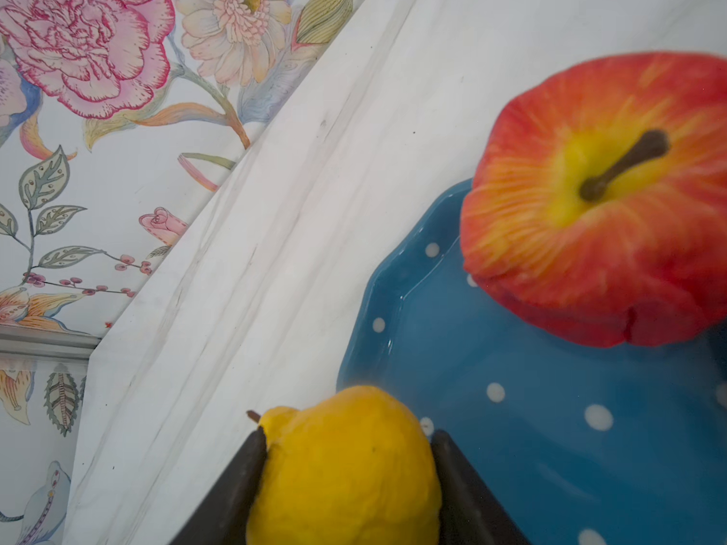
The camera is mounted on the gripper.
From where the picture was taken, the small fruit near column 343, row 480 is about 6.9 centimetres away.
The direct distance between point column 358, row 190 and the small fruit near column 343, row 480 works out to 18.1 centimetres.
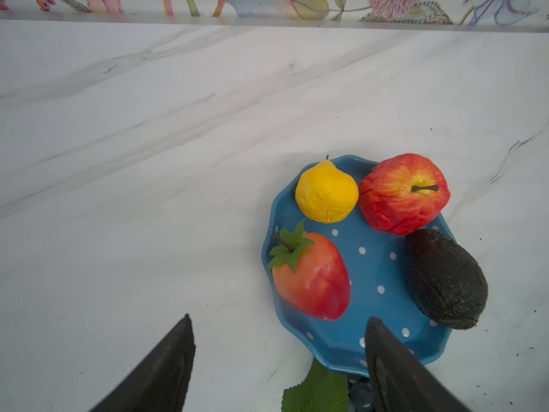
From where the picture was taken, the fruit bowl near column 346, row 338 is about 20.8 centimetres away.
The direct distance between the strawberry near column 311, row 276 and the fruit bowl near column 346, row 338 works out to 8.0 centimetres.
